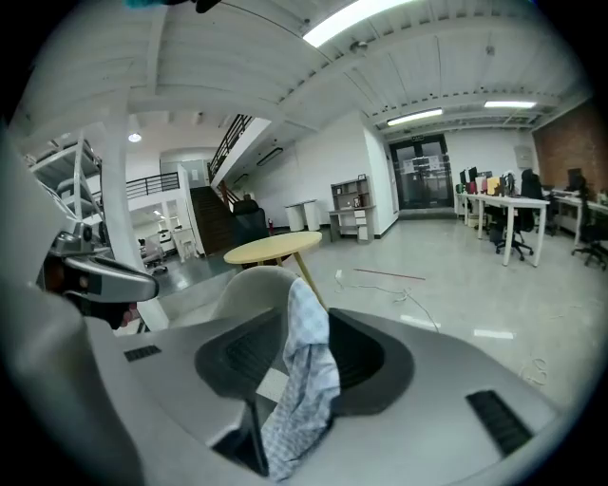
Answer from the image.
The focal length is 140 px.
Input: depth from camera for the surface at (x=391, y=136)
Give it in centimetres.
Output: 338.4 centimetres
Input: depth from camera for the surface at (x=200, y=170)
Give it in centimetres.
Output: 595.9 centimetres
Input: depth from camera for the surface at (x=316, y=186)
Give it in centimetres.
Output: 346.0 centimetres
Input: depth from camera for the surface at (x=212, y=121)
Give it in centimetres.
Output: 504.9 centimetres
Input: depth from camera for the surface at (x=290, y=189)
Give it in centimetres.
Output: 412.0 centimetres
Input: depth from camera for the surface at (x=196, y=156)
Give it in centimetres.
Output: 562.3 centimetres
